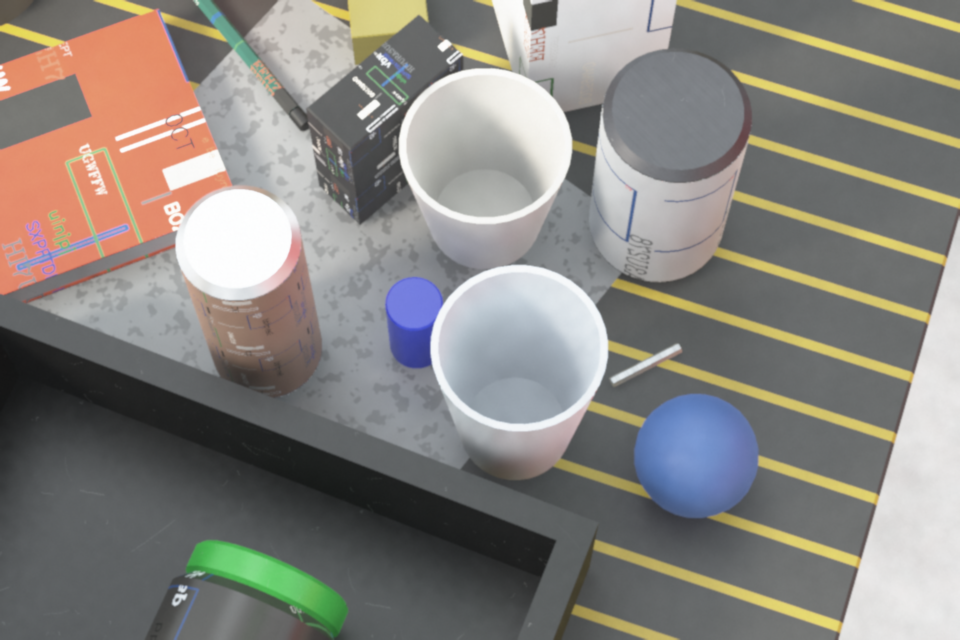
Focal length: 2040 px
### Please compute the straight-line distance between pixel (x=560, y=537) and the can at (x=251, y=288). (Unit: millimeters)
169 mm

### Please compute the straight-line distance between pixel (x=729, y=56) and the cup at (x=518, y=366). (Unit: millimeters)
207 mm

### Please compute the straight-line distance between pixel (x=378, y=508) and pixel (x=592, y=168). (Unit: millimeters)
208 mm

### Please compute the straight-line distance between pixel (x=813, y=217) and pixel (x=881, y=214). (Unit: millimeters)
34 mm

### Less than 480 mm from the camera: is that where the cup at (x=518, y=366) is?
no

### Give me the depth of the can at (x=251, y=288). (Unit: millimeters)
850 mm

